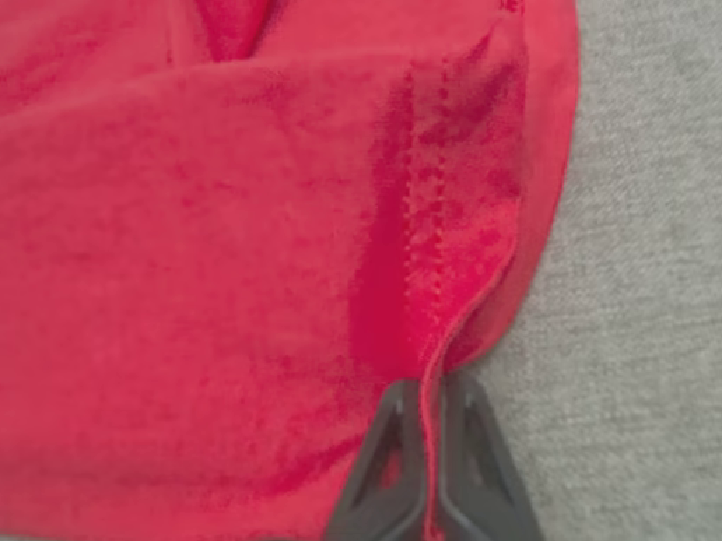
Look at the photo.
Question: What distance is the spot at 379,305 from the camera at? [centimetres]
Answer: About 10.1 centimetres

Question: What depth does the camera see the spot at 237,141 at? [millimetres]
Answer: About 113 millimetres

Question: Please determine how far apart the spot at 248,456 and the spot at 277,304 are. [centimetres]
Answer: About 2.3 centimetres

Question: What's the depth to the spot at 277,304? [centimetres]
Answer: About 10.4 centimetres

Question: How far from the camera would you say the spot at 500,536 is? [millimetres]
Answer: About 68 millimetres

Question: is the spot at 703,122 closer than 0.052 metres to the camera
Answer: No

